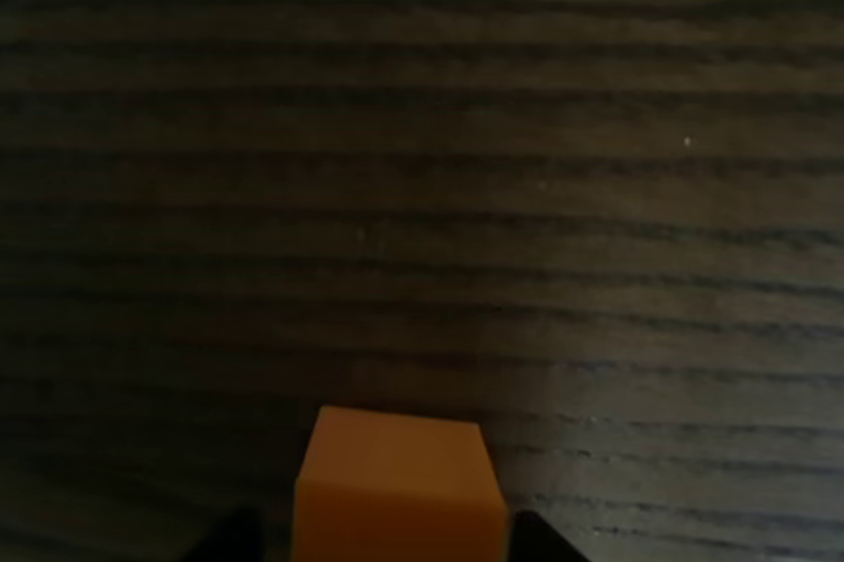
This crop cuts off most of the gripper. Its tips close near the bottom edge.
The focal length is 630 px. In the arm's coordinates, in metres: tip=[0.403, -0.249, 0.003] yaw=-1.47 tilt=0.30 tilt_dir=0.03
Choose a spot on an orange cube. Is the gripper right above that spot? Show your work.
Orange cube: at (391, 555)
Going straight down, the gripper lands at: (380, 546)
Offset right in the picture: about 0.002 m
Offset up in the picture: about 0.008 m
Picture right, in the arm's axes = (cos(yaw), sin(yaw)) = (cos(-1.47), sin(-1.47)) = (0.101, -0.995)
Picture up, in the arm's axes = (-sin(yaw), cos(yaw)) = (0.995, 0.101)
Move = offset right * picture right + offset up * picture up = 0.002 * (0.101, -0.995) + 0.008 * (0.995, 0.101) = (0.008, -0.001) m
New position = tip + move = (0.403, -0.249) + (0.008, -0.001) = (0.411, -0.250) m
Distance to move = sqrt(0.008^2 + (-0.001)^2) = 0.008 m
Lined up (within 0.02 m)? 0.008 < 0.02, so yes
